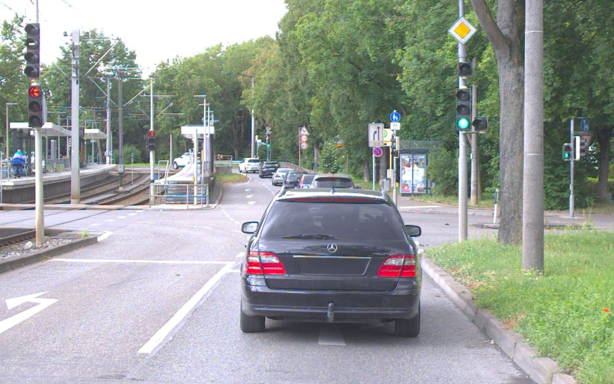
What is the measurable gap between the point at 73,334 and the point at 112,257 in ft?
36.9

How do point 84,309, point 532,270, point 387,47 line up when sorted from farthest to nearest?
point 387,47
point 532,270
point 84,309

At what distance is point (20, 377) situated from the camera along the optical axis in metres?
11.1

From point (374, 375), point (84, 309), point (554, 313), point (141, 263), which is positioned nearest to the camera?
point (374, 375)

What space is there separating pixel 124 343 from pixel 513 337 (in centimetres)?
369

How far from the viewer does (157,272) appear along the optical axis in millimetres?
22269

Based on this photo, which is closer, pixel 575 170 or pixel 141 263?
pixel 141 263

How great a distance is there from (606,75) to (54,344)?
62.4 feet

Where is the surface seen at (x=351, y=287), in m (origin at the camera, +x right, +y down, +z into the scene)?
(0.41, 0.85, 12.93)

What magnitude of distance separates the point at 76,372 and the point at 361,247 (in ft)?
9.54

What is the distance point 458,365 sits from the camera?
1254 centimetres

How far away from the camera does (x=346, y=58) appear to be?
251 feet

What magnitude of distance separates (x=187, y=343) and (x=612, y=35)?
74.6ft

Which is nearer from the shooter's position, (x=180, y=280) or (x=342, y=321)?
(x=342, y=321)

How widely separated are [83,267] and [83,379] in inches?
490

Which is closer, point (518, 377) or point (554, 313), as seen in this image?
point (518, 377)

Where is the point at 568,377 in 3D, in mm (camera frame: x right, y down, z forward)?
(1961, 1382, 10714)

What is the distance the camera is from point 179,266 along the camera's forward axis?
2356cm

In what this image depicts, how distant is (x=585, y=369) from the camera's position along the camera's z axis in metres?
10.7

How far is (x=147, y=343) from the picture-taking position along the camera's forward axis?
532 inches

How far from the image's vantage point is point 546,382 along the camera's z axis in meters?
11.4

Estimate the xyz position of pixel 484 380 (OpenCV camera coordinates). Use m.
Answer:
(1.45, 1.53, 11.69)

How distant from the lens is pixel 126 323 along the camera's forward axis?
49.7 feet
